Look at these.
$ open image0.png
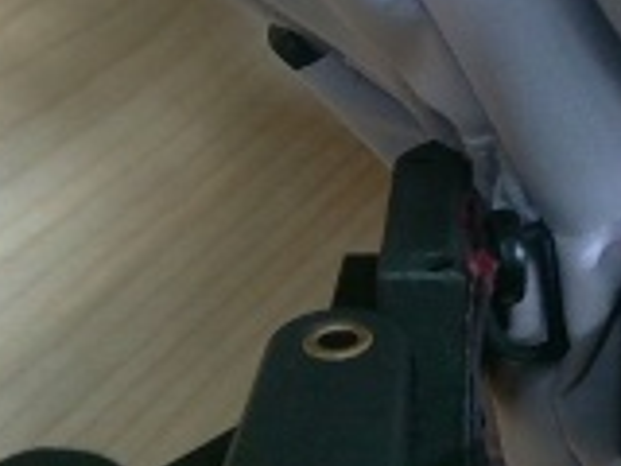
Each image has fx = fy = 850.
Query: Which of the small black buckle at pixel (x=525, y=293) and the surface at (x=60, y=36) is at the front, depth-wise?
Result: The small black buckle at pixel (x=525, y=293)
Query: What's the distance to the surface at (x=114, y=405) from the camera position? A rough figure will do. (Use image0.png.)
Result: 156 millimetres
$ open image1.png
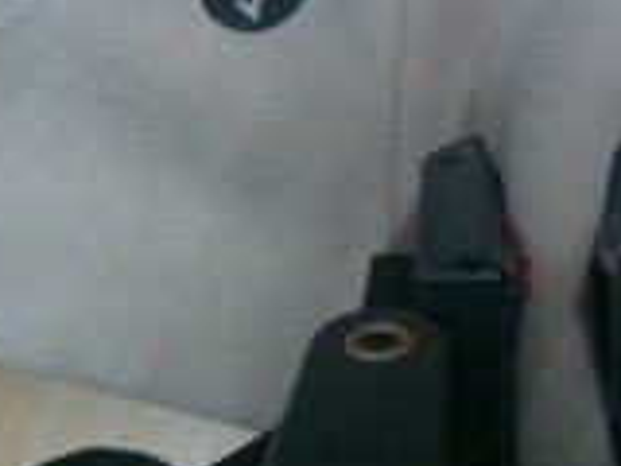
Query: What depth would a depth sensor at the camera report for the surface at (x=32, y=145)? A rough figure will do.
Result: 112 millimetres
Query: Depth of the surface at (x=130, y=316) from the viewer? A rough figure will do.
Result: 106 millimetres
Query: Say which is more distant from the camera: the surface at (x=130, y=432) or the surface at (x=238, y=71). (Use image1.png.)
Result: The surface at (x=130, y=432)
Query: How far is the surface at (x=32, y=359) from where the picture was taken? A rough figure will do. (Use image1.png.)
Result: 106 millimetres
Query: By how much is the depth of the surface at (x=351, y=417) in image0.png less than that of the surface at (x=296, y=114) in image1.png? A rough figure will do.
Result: 47 millimetres
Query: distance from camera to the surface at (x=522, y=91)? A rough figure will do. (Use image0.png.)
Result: 75 millimetres
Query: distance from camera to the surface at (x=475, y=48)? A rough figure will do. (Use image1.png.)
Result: 111 millimetres
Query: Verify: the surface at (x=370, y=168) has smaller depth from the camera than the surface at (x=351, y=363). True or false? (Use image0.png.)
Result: False
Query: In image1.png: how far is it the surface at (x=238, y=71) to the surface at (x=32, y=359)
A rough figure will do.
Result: 43 millimetres
